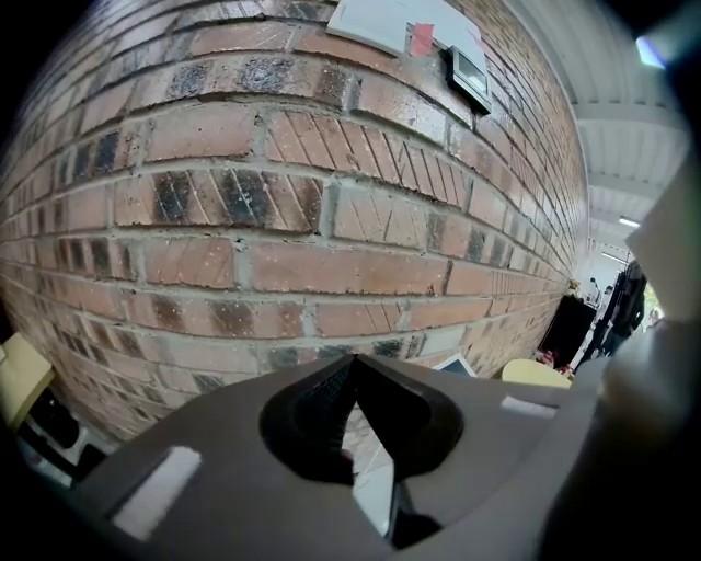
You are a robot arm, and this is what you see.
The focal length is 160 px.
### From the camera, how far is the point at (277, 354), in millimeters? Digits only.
180

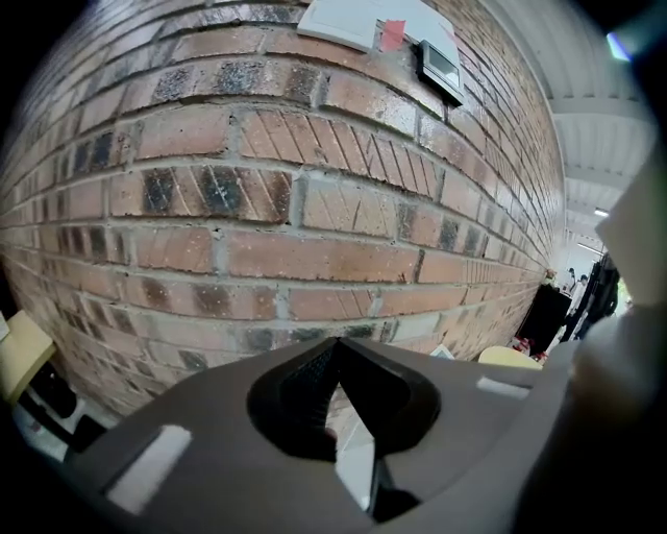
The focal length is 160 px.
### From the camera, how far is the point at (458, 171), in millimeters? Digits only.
180

